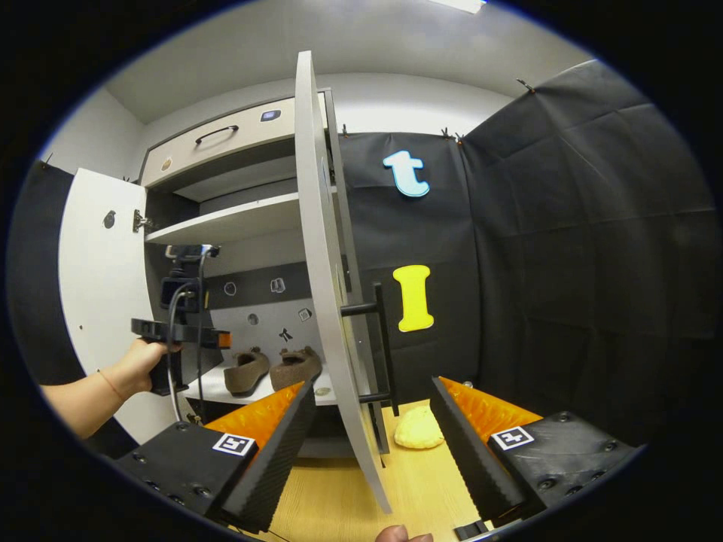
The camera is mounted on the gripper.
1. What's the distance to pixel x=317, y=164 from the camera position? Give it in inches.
6.3 inches
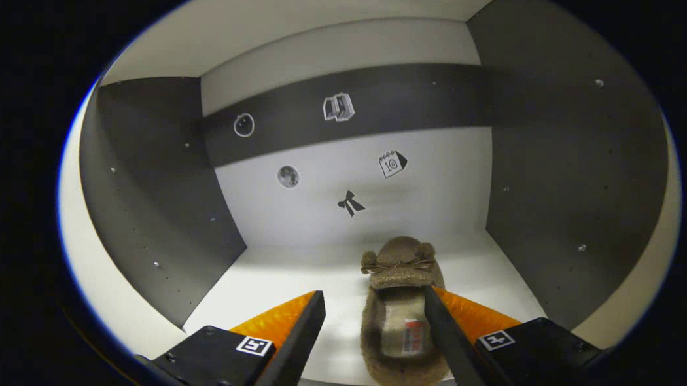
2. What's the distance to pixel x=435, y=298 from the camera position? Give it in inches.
4.4 inches
